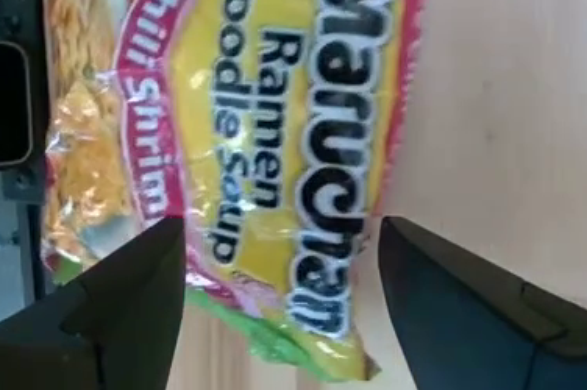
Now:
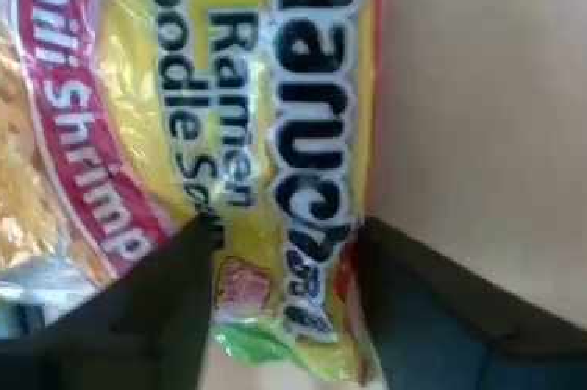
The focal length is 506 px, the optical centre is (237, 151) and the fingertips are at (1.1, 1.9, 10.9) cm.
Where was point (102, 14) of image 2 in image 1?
[185, 25]
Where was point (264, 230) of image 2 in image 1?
[284, 226]
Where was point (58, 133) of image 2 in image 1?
[139, 121]
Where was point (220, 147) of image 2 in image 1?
[253, 146]
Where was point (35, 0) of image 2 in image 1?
[142, 12]
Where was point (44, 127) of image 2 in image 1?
[128, 115]
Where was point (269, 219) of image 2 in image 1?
[290, 213]
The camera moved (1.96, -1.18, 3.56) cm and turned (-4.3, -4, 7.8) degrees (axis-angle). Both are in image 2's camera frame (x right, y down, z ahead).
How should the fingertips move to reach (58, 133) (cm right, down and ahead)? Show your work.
Same point in image 1: (139, 121)
Lens distortion: small
Corrected for the turn = (139, 121) rotated by (4.3, 4, -7.8) degrees = (169, 94)
Parallax in x = 169 - 58 = 111 px
Pixels from centre = 169 - 237 = -68 px
Depth = (focal length * move right - pixels from centre * move ahead) / parallax = (506 * 1.96 - (-68) * 3.56) / 111 = (991.76 - (-242.08)) / 111 = 1233.84 / 111 = 11.1 cm
Right of the camera = (x - centre x) * depth / focal length = (58 - 237) * 11.1 / 506 = -3.9 cm
Down from the camera = (y - centre y) * depth / focal length = (133 - 151) * 11.1 / 506 = -0.4 cm
Offset = (right, down, depth) - fingertips = (-3.9, -0.4, 11.1) - (1.1, 1.9, 10.9) = (-5.0, -2.3, 0.2) cm
Between the fingers? no
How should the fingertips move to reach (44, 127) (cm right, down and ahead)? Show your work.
Same point in image 1: (128, 115)
Lens distortion: small
Corrected for the turn = (128, 115) rotated by (4.3, 4, -7.8) degrees = (157, 90)
Parallax in x = 157 - 44 = 113 px
Pixels from centre = 157 - 237 = -80 px
Depth = (focal length * move right - pixels from centre * move ahead) / parallax = (506 * 1.96 - (-80) * 3.56) / 113 = (991.76 - (-284.8)) / 113 = 1276.56 / 113 = 11.3 cm
Right of the camera = (x - centre x) * depth / focal length = (44 - 237) * 11.3 / 506 = -4.3 cm
Down from the camera = (y - centre y) * depth / focal length = (127 - 151) * 11.3 / 506 = -0.5 cm
Offset = (right, down, depth) - fingertips = (-4.3, -0.5, 11.3) - (1.1, 1.9, 10.9) = (-5.4, -2.4, 0.4) cm
Between the fingers? no
